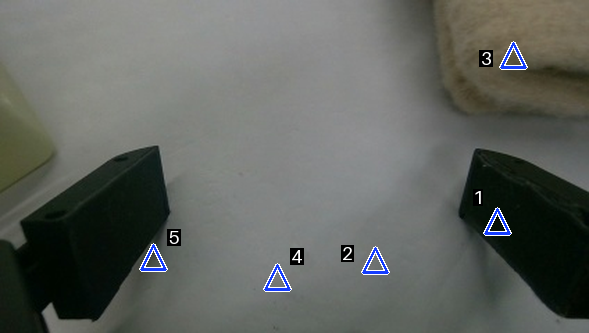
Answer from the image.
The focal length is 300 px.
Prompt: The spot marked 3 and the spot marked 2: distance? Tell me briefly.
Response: Best guess: 7.0 cm.

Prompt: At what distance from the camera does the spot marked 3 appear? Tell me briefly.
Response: Maybe 8.4 cm.

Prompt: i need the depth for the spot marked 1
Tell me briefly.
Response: Its depth is about 7.1 cm.

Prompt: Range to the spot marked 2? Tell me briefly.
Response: It's 9.0 cm away.

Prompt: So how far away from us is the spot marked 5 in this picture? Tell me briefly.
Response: Roughly 8.9 cm from the viewpoint.

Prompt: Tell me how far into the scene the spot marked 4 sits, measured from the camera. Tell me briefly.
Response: Roughly 8.8 cm from the viewpoint.

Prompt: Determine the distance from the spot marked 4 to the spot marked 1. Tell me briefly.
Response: Best guess: 5.9 cm.

